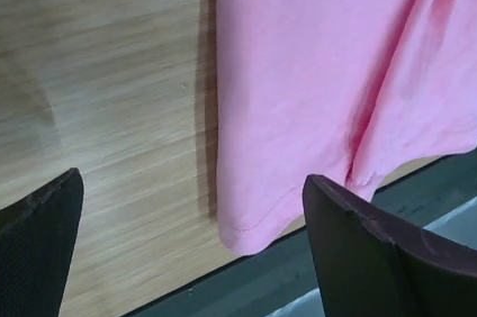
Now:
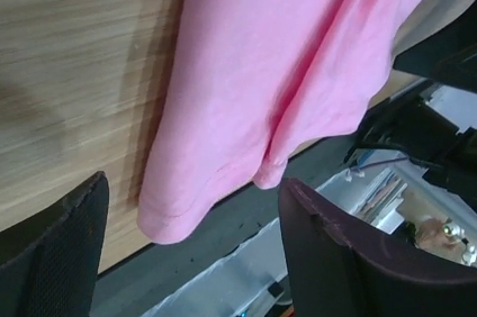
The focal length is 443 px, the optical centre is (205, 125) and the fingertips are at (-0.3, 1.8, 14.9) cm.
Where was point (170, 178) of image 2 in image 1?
[232, 196]
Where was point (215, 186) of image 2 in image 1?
[290, 204]
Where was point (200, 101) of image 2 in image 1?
[245, 128]
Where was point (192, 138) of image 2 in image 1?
[245, 161]
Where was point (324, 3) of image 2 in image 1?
[386, 25]
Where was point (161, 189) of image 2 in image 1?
[228, 205]
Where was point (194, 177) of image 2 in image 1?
[258, 195]
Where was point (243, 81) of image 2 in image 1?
[297, 107]
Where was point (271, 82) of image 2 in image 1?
[338, 106]
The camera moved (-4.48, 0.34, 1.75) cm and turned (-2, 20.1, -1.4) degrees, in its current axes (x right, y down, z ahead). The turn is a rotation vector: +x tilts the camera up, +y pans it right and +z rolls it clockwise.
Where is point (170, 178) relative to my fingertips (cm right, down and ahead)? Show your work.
In image 1: (232, 196)
Lens distortion: small
Without the rotation = (232, 196) rotated by (2, -20.1, 1.4) degrees = (71, 181)
Shift in x = 71 − 170 = -99 px
Pixels from centre = 71 − 205 = -134 px
Depth = (focal length × move right − pixels from centre × move ahead) ÷ shift = (443 × (-4.48) − (-134) × 1.75) ÷ (-99) = (-1984.64 − (-234.5)) ÷ (-99) = -1750.14 ÷ (-99) = 17.7 cm
Right of the camera = (x − centre x) × depth ÷ focal length = (170 − 205) × 17.7 ÷ 443 = -1.4 cm
Down from the camera = (y − centre y) × depth ÷ focal length = (178 − 125) × 17.7 ÷ 443 = 2.1 cm
From the fingertips = (right, down, depth) − fingertips = (-1.4, 2.1, 17.7) − (-0.3, 1.8, 14.9) = (-1.1, 0.3, 2.8) cm
Is that point where the fingertips would close? no
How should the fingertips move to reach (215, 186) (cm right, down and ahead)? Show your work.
In image 1: (290, 204)
Lens distortion: small
Without the rotation = (290, 204) rotated by (2, -20.1, 1.4) degrees = (131, 188)
Shift in x = 131 − 215 = -84 px
Pixels from centre = 131 − 205 = -74 px
Depth = (focal length × move right − pixels from centre × move ahead) ÷ shift = (443 × (-4.48) − (-74) × 1.75) ÷ (-84) = (-1984.64 − (-129.5)) ÷ (-84) = -1855.14 ÷ (-84) = 22.1 cm
Right of the camera = (x − centre x) × depth ÷ focal length = (215 − 205) × 22.1 ÷ 443 = 0.5 cm
Down from the camera = (y − centre y) × depth ÷ focal length = (186 − 125) × 22.1 ÷ 443 = 3.0 cm
From the fingertips = (right, down, depth) − fingertips = (0.5, 3.0, 22.1) − (-0.3, 1.8, 14.9) = (0.8, 1.2, 7.2) cm
Is that point where the fingertips would close? no
